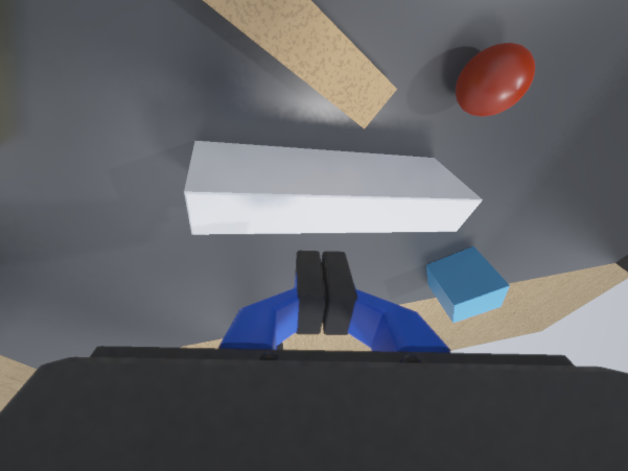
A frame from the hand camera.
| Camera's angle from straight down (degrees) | 47 |
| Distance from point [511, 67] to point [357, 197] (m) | 0.10 |
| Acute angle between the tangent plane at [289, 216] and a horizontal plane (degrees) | 0 |
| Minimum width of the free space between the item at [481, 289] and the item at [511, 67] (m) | 0.18 |
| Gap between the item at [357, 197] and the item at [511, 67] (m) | 0.04 |
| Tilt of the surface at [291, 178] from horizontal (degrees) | 90 |
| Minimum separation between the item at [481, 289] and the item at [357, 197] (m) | 0.13 |
